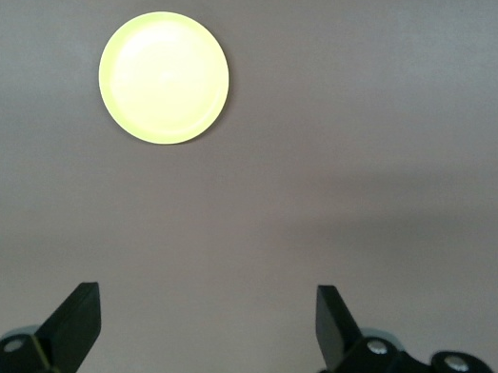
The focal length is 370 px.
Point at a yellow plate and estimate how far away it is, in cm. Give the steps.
Pixel: (163, 68)
Endpoints: (163, 12), (163, 143)
Size in pixels = 143 - 12 = 131 px
Physical size ~ 18.2 cm
Depth = focal length * physical size / size in pixels = 370 * 18.2 / 131 = 51.4 cm
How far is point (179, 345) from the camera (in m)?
0.604
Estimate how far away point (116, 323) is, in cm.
59.8
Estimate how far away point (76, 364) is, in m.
0.128
